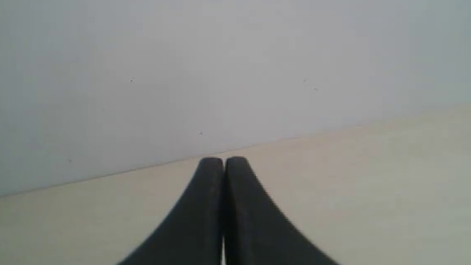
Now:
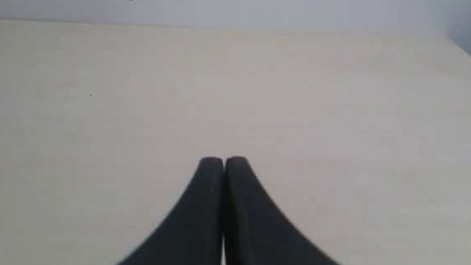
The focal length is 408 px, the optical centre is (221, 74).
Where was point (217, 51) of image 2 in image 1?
[293, 164]
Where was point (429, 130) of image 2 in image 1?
out of view
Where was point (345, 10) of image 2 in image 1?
[412, 92]
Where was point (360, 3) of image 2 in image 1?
[425, 82]
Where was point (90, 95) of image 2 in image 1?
hidden
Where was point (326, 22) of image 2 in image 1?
[395, 108]
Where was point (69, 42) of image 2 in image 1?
[156, 187]
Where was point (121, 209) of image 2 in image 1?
out of view
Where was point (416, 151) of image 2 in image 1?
out of view
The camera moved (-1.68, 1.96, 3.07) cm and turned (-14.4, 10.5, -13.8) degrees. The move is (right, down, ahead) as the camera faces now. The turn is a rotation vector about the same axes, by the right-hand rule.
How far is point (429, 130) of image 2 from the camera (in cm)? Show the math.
Same point in image 1: out of view, so can't triangulate
Depth ≈ 46.4 cm
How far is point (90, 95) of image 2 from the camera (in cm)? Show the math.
Same point in image 1: hidden, so can't triangulate
Depth ≈ 49.0 cm
